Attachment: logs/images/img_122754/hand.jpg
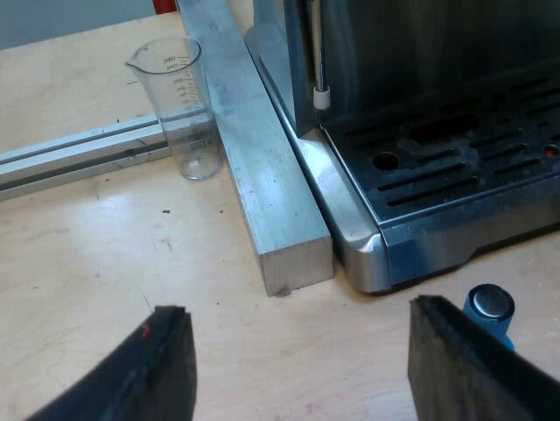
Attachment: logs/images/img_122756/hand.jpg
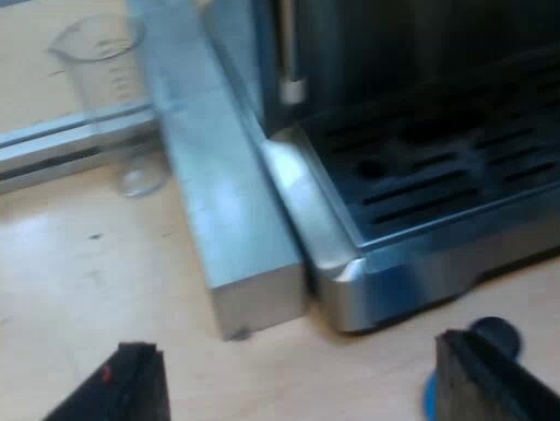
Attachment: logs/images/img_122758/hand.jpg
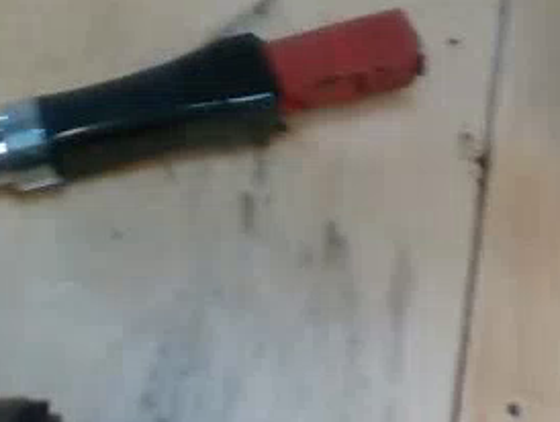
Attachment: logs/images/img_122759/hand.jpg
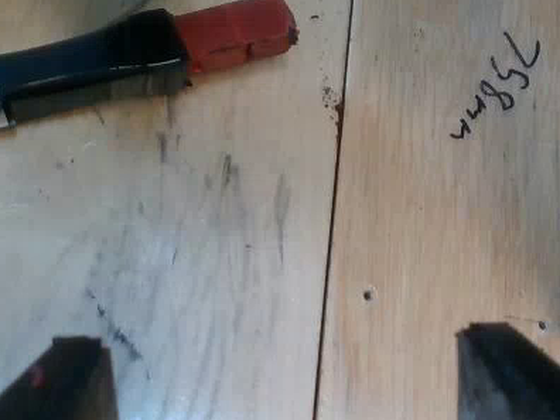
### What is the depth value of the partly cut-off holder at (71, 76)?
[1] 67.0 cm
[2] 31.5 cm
2

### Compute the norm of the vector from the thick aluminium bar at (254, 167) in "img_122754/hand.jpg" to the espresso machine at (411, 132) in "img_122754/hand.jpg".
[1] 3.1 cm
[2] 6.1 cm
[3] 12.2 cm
3

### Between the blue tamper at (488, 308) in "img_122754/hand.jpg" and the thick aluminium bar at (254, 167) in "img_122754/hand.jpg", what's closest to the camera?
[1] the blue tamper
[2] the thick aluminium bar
1

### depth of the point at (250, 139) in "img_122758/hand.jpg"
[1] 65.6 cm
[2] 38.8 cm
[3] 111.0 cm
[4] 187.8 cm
2

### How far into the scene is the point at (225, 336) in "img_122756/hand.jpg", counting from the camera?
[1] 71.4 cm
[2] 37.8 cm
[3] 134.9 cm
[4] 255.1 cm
2

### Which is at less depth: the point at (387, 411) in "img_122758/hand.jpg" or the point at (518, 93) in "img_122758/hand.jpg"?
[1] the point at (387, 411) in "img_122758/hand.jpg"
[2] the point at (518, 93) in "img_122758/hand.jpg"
1

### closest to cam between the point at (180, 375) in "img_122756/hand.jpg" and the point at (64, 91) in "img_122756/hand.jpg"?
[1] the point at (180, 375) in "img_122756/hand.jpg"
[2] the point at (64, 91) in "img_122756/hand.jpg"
1

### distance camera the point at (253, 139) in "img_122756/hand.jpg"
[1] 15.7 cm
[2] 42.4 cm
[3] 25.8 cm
2

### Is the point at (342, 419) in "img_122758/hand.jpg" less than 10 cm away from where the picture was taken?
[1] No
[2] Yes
1

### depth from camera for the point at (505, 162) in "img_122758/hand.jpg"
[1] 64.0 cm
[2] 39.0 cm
2

